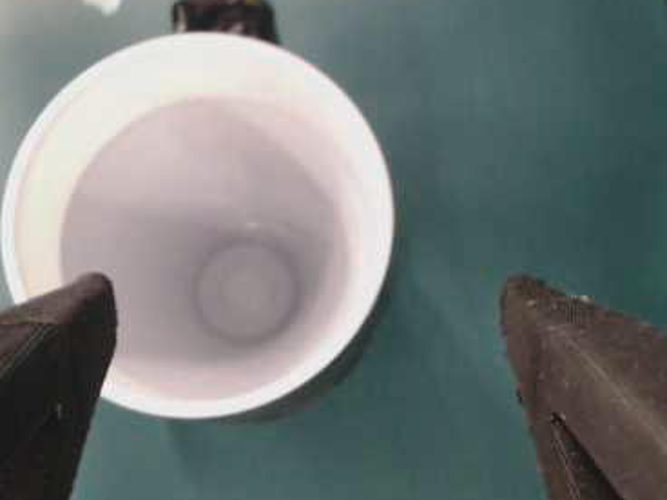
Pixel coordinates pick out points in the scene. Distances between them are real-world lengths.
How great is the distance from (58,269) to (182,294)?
2.50 inches

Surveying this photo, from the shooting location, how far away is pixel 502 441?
0.313 m

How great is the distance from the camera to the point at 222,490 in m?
0.313

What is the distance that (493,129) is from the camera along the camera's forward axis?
0.332 metres

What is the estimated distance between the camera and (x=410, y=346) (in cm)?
32.0

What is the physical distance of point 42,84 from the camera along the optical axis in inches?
13.39

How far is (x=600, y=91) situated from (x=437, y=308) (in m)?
0.077

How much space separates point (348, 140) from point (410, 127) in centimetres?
8.6

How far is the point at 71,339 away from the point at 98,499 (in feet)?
0.637

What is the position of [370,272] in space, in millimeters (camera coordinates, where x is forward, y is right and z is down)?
(242, 8, 5)

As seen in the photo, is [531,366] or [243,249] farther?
[243,249]

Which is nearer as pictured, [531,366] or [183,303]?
[531,366]

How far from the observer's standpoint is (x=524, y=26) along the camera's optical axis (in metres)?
0.338

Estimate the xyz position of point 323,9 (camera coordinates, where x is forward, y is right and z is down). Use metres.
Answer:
(0.341, -0.003, -0.069)

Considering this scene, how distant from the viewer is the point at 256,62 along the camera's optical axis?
0.817 ft

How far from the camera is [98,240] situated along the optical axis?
10.41 inches

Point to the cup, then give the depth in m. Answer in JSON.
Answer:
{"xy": [198, 221], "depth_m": 0.303}

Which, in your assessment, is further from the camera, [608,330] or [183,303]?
[183,303]
